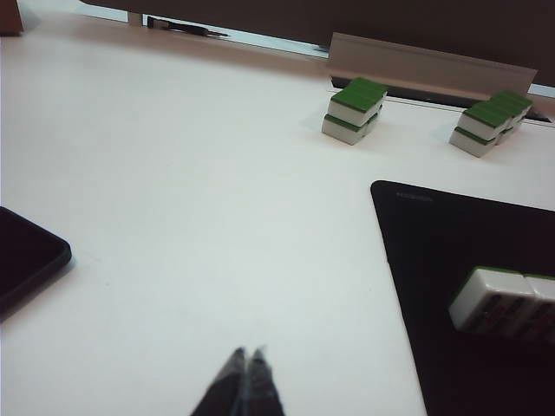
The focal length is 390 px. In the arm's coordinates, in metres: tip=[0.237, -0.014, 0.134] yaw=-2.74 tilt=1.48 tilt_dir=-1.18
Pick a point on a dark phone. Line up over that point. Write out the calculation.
Dark phone: at (33, 253)
Going straight down, the gripper lands: below the image
Offset right in the image ≈ -0.131 m
Offset up in the image ≈ 0.122 m
Image right, in the arm's axes = (cos(yaw), sin(yaw)) = (cos(-2.74), sin(-2.74)) = (-0.920, -0.391)
Image up, in the arm's axes = (-sin(yaw), cos(yaw)) = (0.391, -0.920)
Move = offset right · image right + offset up · image up = -0.131 · (-0.920, -0.391) + 0.122 · (0.391, -0.920) = (0.168, -0.061) m
Target = tip + move = (0.237, -0.014) + (0.168, -0.061) = (0.405, -0.075) m
Length of the move = √(0.168² + (-0.061)²) = 0.179 m
Lined up already (within 0.02 m)? 0.179 ≥ 0.02, so no
